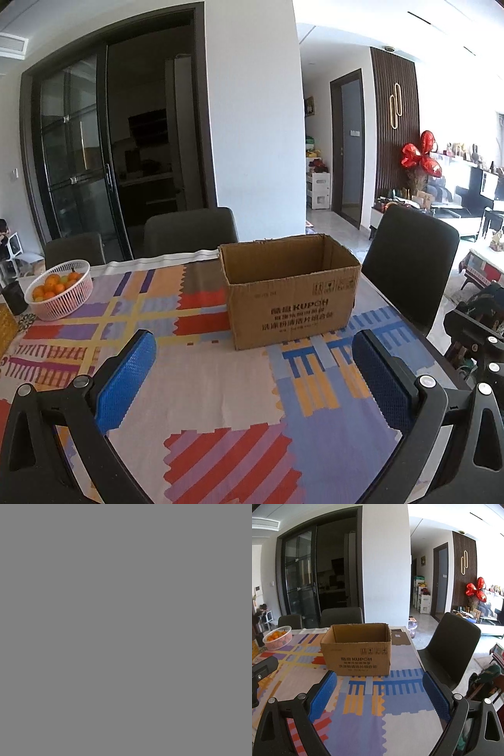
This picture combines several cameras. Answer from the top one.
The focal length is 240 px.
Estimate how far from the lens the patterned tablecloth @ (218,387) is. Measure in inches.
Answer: Around 13.4 in
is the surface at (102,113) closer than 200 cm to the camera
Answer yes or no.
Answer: Yes
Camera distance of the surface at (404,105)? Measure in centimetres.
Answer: Around 191.1 cm
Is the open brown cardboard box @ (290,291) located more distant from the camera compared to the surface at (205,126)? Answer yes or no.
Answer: No
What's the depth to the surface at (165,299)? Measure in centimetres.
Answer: Around 57.5 cm
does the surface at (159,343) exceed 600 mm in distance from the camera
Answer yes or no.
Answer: No
